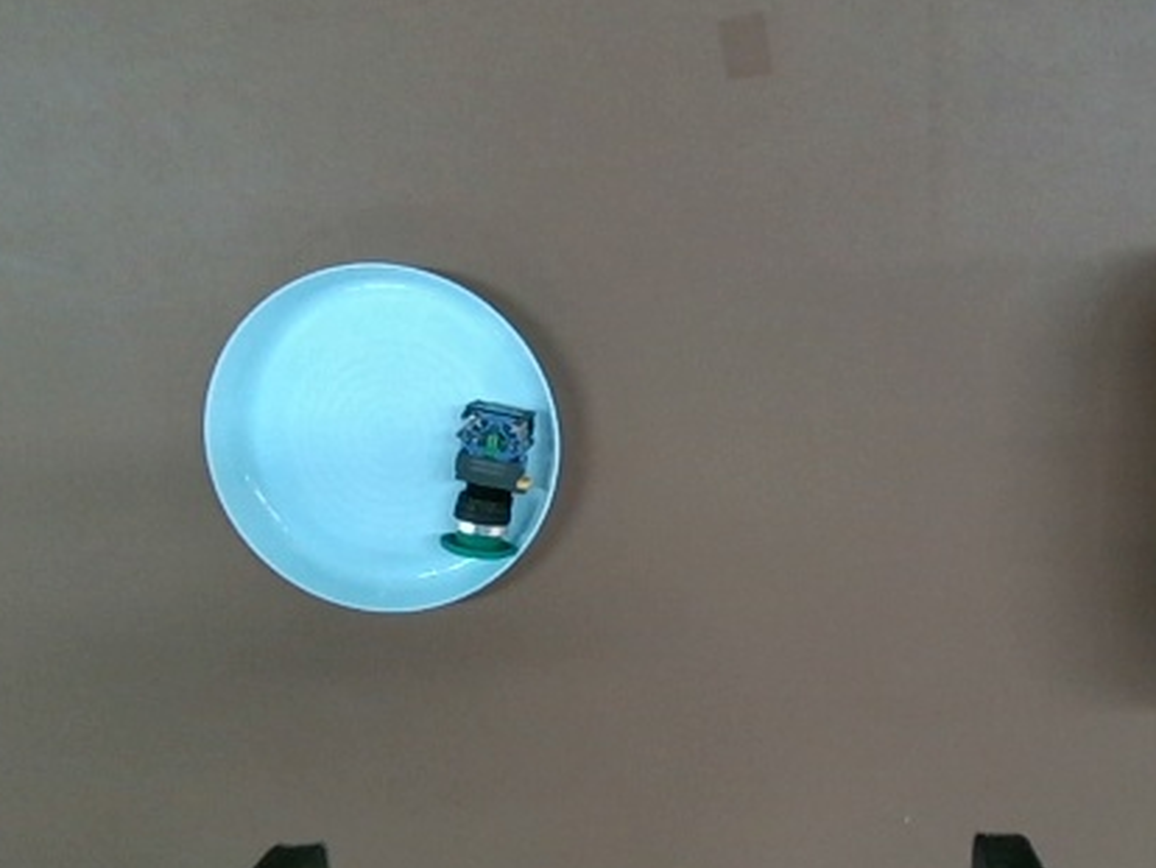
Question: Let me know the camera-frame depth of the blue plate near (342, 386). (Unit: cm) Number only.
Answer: 57.8

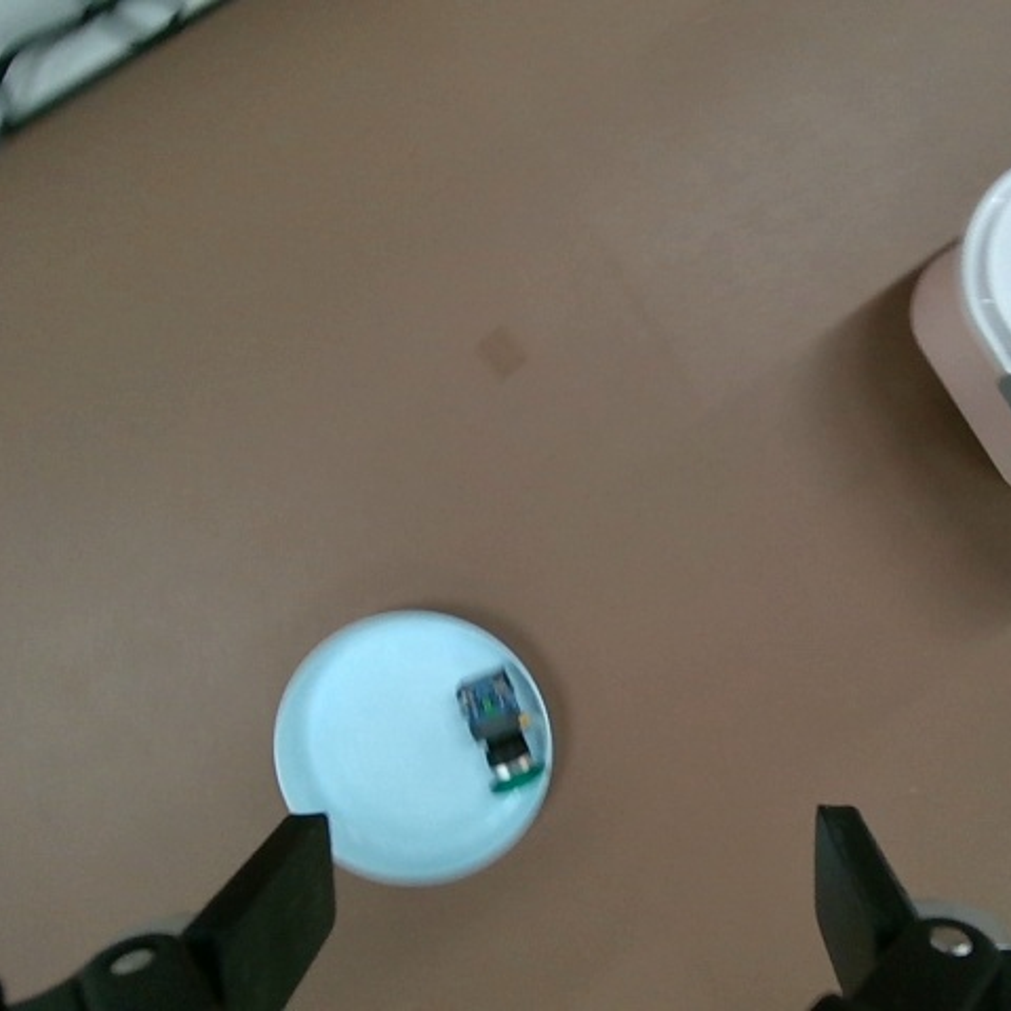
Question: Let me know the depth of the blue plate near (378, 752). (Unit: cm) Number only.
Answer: 57.1

